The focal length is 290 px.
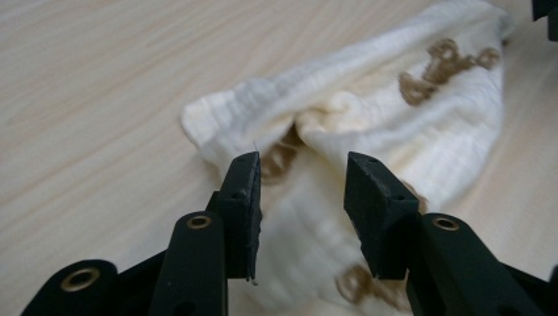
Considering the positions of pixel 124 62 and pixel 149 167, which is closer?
pixel 149 167

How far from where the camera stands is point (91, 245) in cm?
14.5

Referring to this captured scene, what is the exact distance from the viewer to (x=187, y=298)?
0.049 m

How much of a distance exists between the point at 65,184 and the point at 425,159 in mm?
197

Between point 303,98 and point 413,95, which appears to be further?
point 413,95

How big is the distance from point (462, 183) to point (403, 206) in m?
0.109

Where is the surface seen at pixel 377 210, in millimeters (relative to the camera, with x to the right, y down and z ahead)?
(26, 14, 77)

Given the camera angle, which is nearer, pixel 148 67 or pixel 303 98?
pixel 303 98

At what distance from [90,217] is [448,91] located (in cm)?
23.5

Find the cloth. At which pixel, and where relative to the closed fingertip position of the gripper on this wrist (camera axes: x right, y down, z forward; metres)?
(395, 112), offset (0.064, -0.036, 0.066)

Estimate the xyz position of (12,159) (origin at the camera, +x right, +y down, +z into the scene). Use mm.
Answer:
(-154, 1, 164)

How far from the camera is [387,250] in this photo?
0.074m

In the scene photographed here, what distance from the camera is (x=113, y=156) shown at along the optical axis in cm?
16.9

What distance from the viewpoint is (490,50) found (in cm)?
22.2

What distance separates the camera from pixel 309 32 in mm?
232

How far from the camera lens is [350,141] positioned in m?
0.146

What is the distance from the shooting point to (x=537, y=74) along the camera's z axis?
225 millimetres

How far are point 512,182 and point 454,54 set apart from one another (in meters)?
0.101
